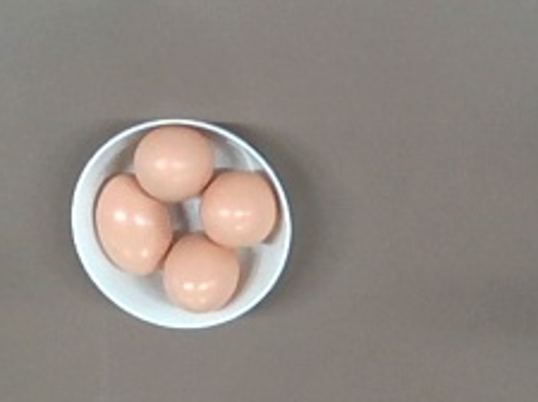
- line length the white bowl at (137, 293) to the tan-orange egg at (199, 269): 4.8 cm.
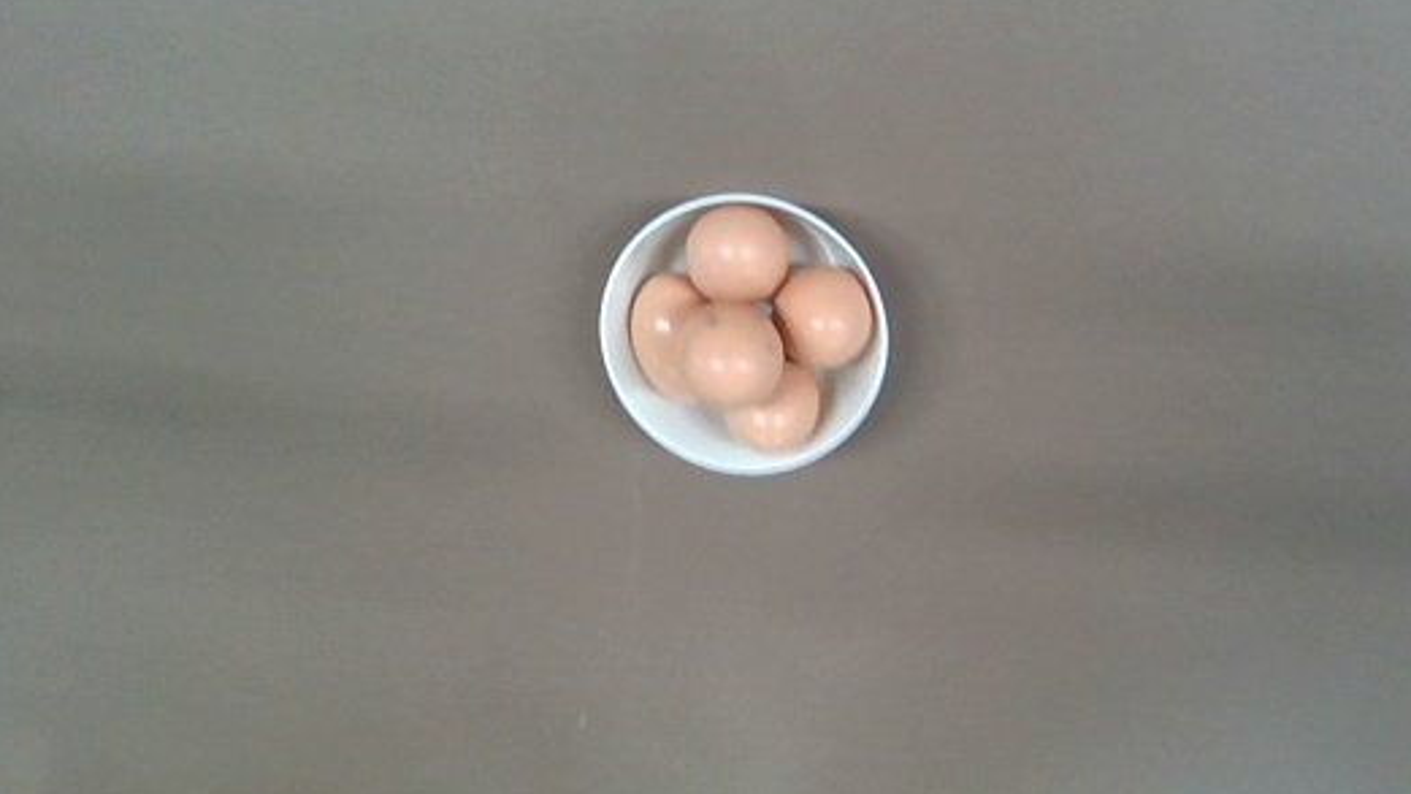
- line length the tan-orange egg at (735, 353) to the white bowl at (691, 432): 6.2 cm.
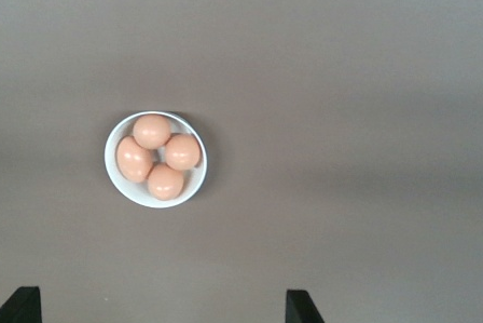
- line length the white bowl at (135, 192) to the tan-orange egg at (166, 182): 5.0 cm.
